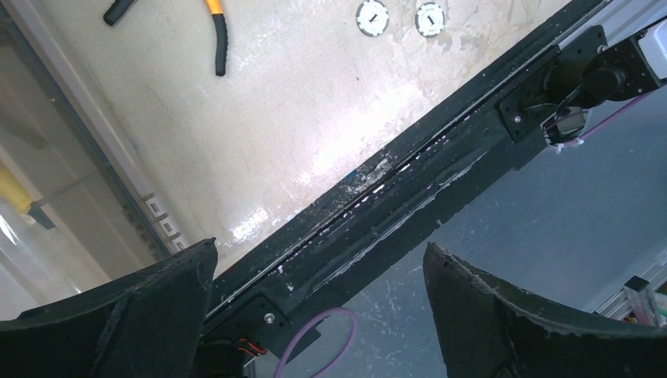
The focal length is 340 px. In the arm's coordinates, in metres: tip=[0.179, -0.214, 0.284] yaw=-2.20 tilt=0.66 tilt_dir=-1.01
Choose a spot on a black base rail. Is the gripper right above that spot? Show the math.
Black base rail: at (440, 158)
Where the gripper would land: (265, 161)
Gap right in the picture ~ 0.241 m
Gap up in the picture ~ -0.004 m
Picture right, in the arm's axes = (cos(yaw), sin(yaw)) = (cos(-2.20), sin(-2.20)) = (-0.589, -0.808)
Picture up, in the arm's axes = (-sin(yaw), cos(yaw)) = (0.808, -0.589)
Move = gap right * picture right + gap up * picture up = 0.241 * (-0.589, -0.808) + (-0.004) * (0.808, -0.589) = (-0.145, -0.192) m
Target = tip + move = (0.179, -0.214) + (-0.145, -0.192) = (0.034, -0.406) m
Length of the move = sqrt((-0.145)**2 + (-0.192)**2) = 0.241 m
Lined up (within 0.02 m)? 0.241 >= 0.02, so no
